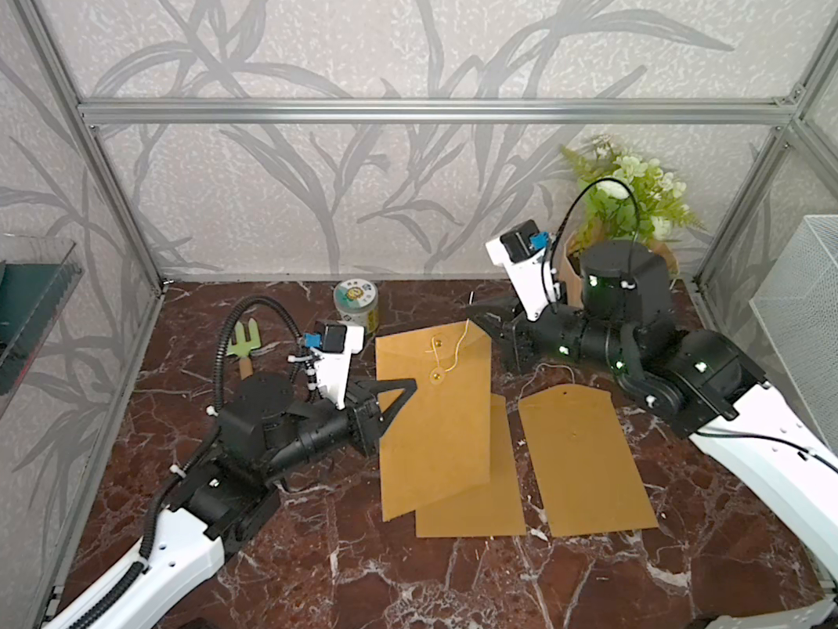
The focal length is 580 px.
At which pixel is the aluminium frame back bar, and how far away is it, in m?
(729, 111), 0.955 m
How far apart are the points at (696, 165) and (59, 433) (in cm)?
121.2
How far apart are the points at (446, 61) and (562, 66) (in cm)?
18.7
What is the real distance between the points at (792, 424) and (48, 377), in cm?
99.3
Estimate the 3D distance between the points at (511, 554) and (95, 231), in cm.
91.4
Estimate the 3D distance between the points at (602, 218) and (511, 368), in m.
0.525
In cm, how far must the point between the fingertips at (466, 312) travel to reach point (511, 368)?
10.6
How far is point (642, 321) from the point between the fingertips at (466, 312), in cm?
22.3
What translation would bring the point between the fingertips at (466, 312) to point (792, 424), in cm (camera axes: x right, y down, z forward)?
23.2, 9.4, -21.5
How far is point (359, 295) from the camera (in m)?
1.089
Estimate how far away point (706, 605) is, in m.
0.822
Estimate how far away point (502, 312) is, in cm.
59.5
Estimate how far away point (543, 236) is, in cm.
54.1
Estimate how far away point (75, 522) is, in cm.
94.8
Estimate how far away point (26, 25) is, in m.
0.832
